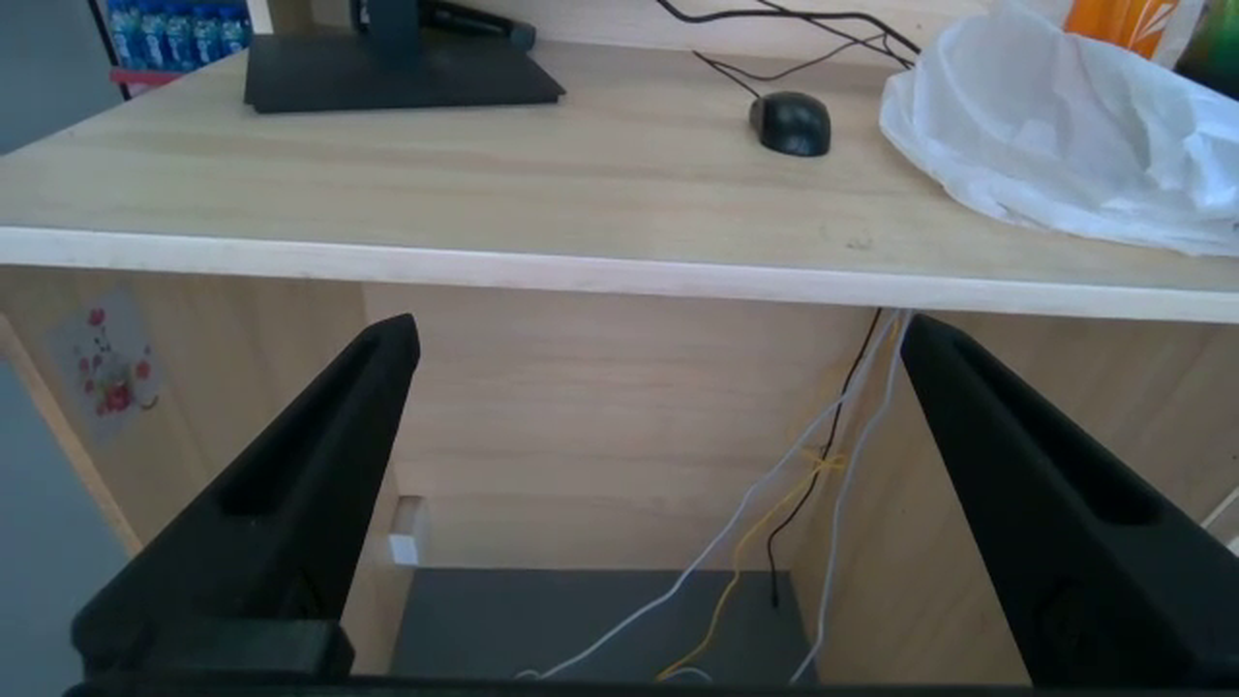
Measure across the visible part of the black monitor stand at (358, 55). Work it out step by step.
Real size ~ 22.3 cm
Edge pixels: (249, 59), (527, 49)
Apparent size = sqrt((527 - 249)**2 + (59 - 49)**2) = 278 px
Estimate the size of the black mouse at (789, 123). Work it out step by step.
Real size ~ 5.5 cm
Edge pixels: (752, 123), (829, 123)
Apparent size = 829 - 752 = 77 px
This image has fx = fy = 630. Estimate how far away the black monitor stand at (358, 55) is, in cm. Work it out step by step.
Distance = focal length * real size / apparent size = 630 * 22.3 / 278 = 50.5 cm
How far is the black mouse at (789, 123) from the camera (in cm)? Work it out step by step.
Distance = focal length * real size / apparent size = 630 * 5.5 / 77 = 45.0 cm
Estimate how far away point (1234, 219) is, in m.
0.309
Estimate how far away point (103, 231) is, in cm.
28.8
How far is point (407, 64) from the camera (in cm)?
50.5
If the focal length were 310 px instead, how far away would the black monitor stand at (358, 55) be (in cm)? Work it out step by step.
Distance = focal length * real size / apparent size = 310 * 22.3 / 278 = 24.9 cm
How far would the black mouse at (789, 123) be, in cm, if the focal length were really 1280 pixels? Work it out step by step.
Distance = focal length * real size / apparent size = 1280 * 5.5 / 77 = 91.4 cm
